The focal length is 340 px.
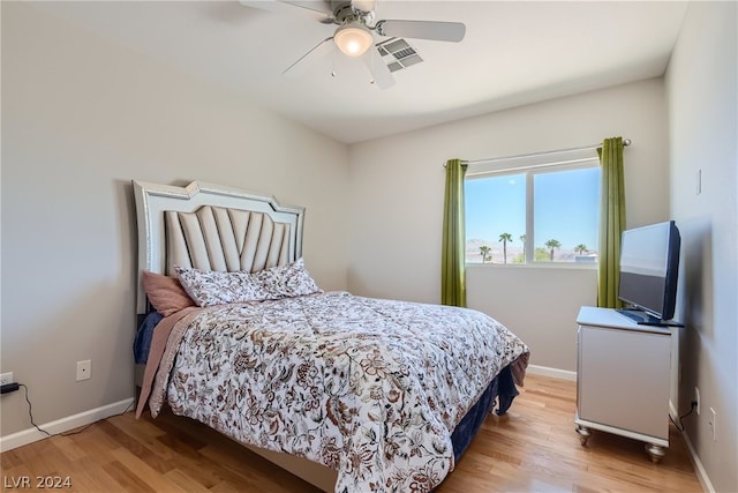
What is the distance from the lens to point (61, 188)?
2.13 metres

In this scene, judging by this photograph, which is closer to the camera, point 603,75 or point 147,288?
point 147,288

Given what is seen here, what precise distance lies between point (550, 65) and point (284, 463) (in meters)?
3.18

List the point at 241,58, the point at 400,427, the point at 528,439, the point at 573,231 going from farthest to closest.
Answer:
the point at 573,231, the point at 241,58, the point at 528,439, the point at 400,427

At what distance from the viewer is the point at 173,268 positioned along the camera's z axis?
2516mm

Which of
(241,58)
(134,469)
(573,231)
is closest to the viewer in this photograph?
(134,469)

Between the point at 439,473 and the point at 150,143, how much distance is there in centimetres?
283

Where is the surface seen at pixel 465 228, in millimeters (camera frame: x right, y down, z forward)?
(1044, -200, 3658)

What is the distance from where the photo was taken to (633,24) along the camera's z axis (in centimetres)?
215

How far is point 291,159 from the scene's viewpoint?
3.74m

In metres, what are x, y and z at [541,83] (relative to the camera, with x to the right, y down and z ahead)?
(1.47, -1.39, 2.88)

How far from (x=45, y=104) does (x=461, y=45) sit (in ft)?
8.88

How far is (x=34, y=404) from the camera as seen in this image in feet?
6.63

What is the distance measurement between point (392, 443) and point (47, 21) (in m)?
3.08

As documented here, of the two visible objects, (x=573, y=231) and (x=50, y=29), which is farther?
(x=573, y=231)

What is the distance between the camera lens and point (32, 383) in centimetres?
202

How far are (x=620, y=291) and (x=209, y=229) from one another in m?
3.20

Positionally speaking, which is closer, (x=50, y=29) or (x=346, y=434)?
(x=346, y=434)

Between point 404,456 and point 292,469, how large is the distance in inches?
26.7

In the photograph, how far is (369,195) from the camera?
14.2 feet

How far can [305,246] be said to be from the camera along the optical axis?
12.7ft

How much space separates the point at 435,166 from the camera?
382 centimetres

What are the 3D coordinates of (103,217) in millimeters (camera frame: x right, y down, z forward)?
(-1817, -197, 2307)
